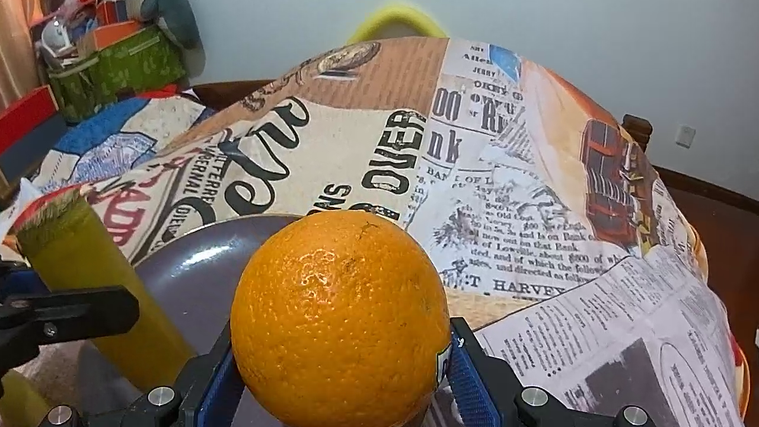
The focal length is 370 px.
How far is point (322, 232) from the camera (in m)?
0.093
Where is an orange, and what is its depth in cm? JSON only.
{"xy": [340, 327], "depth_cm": 7.8}
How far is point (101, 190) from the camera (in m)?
0.324
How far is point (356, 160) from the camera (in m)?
0.333
